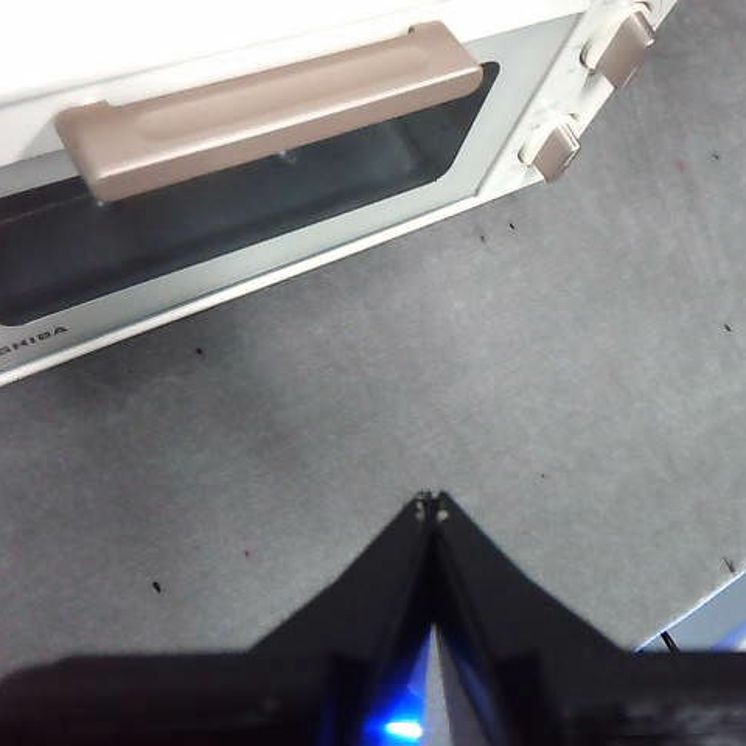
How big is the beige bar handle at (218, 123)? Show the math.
Real span ~ 13.2 cm
Endpoints: (71, 159), (475, 62)
Apparent span = sqrt((475 - 71)**2 + (159 - 62)**2) = 415 px
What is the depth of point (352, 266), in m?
0.428
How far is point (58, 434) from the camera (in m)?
0.348
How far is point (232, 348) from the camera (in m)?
0.389
